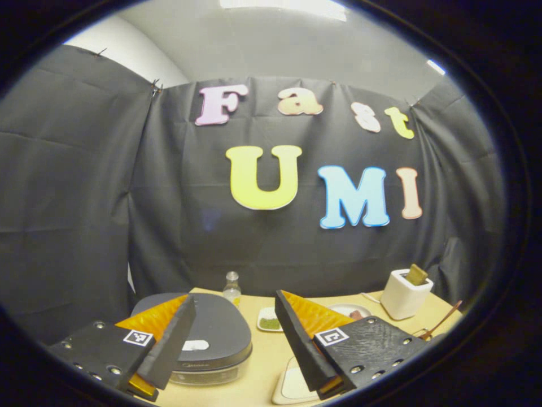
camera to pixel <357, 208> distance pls 80.8 cm
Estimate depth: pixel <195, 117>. 90.0 cm
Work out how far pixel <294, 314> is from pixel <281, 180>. 74.0 cm
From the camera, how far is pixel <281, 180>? 81.9 cm
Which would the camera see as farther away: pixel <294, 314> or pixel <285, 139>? Pixel <285, 139>
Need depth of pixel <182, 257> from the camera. 77.1 cm
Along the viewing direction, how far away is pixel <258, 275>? 78.4 cm
